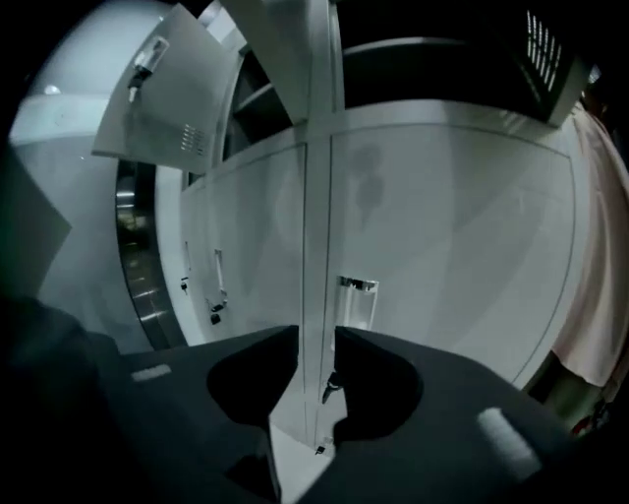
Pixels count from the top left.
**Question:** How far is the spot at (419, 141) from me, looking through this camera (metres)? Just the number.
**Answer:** 0.094

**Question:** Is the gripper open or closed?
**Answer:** It appears open.

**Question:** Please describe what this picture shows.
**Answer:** A wide-angle view from above a dark gripper shows pale metal lockers with handles and keys, some of them open, with a pinkish cloth hanging at the right.

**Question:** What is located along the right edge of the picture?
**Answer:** It is a hanging piece of pale pinkish fabric.

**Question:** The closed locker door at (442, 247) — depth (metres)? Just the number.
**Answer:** 0.100

